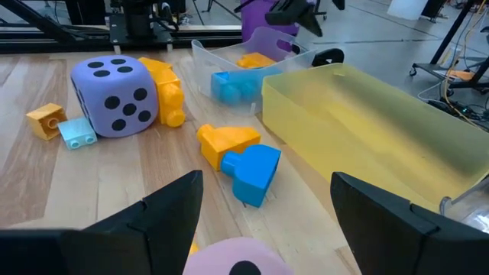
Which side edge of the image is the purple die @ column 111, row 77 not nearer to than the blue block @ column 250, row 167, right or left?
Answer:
right
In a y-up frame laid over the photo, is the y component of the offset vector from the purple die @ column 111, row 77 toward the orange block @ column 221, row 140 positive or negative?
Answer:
negative
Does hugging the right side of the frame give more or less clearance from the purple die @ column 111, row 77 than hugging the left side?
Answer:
more
